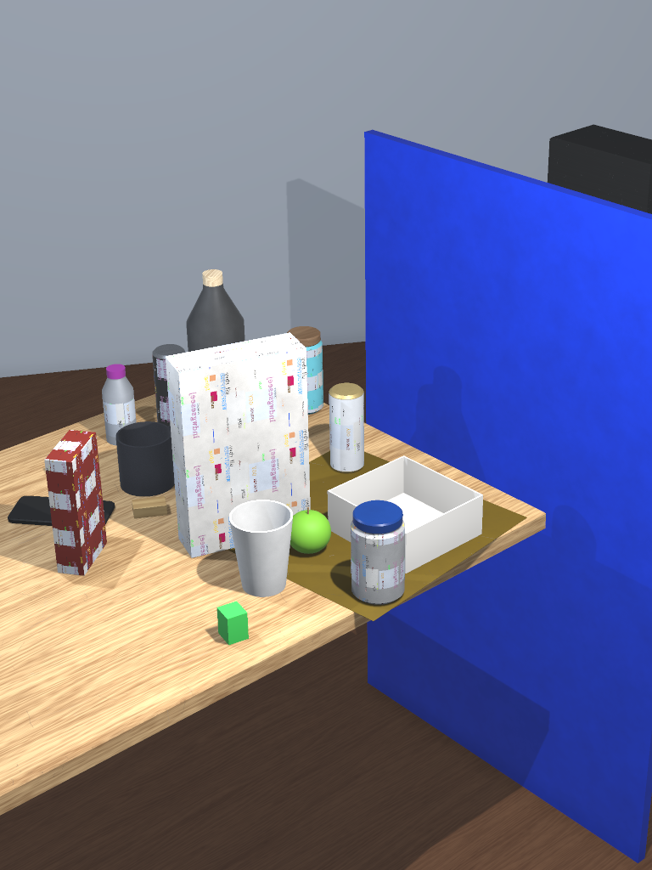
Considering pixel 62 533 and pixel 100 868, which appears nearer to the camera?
pixel 62 533

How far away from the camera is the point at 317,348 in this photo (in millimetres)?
2483

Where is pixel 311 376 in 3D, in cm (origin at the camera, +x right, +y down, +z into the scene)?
(-2.4, -9.6, 249.7)

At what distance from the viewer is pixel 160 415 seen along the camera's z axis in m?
2.488

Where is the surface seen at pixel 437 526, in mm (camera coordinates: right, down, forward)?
(156, 127, 2110)

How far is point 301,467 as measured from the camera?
2153 millimetres

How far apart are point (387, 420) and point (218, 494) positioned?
2.955 ft

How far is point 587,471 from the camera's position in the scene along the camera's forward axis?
8.495 feet

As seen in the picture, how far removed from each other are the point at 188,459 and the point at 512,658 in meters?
1.075

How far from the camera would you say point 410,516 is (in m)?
2.227

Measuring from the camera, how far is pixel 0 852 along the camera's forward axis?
2873 mm

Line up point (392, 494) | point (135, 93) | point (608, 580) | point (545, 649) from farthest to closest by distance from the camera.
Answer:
point (135, 93) → point (545, 649) → point (608, 580) → point (392, 494)

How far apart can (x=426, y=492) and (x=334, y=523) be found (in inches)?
6.14

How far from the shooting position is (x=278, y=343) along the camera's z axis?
2084 millimetres

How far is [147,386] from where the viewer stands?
466.3 centimetres

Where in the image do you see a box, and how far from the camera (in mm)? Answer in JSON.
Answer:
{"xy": [75, 501], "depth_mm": 2052}

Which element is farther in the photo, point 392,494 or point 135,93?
point 135,93

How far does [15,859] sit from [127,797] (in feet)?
0.839
